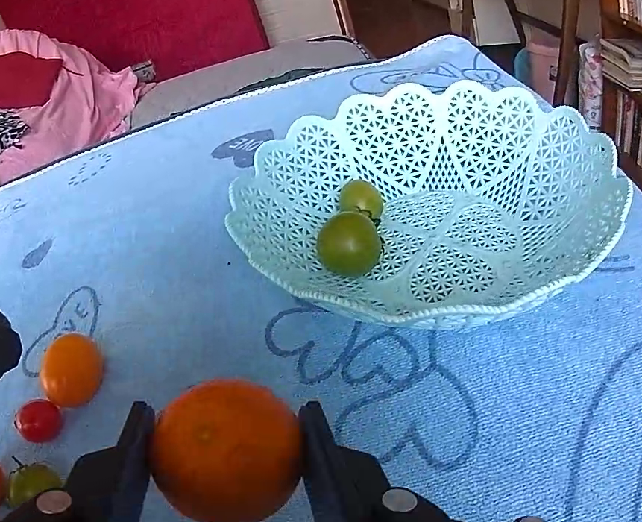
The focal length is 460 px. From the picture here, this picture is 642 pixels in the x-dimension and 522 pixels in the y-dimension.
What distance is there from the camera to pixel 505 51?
100.04 inches

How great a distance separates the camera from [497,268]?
0.783 ft

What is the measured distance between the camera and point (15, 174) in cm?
108.9

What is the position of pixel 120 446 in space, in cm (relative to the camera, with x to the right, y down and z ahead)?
(-4.4, 4.1, 8.9)

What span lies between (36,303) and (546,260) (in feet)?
1.156

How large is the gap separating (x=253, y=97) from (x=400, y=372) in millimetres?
427

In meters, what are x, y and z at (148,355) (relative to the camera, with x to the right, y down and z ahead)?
(-0.100, 0.055, 0.251)

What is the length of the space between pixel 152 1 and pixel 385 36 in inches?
72.81

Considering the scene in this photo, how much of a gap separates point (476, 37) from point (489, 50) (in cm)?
16.0

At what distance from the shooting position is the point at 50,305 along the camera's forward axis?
304 millimetres

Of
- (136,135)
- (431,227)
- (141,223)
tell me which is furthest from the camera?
(136,135)

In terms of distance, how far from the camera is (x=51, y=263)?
1.130 feet

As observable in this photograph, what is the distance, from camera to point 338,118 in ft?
1.033

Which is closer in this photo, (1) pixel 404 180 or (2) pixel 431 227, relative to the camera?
(2) pixel 431 227

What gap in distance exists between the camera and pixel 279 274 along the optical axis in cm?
20.9

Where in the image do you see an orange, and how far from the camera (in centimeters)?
(226,452), 9.5 centimeters

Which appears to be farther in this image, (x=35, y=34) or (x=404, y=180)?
(x=35, y=34)

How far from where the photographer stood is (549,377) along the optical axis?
0.184 meters
